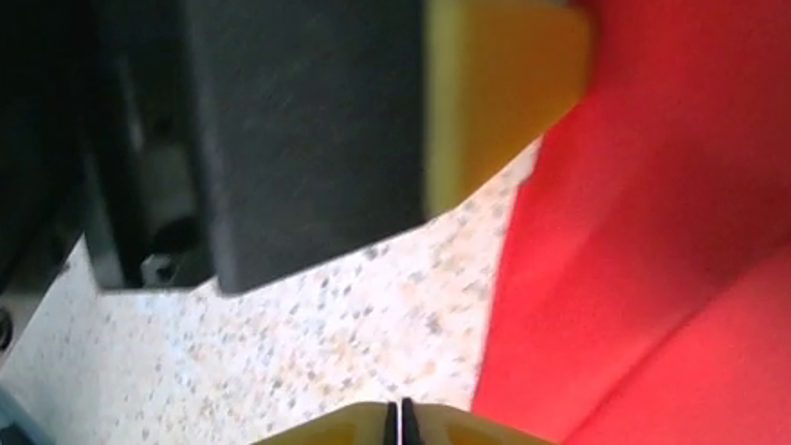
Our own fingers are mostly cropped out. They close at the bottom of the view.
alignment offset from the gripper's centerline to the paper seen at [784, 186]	0.056 m to the right, then 0.025 m up
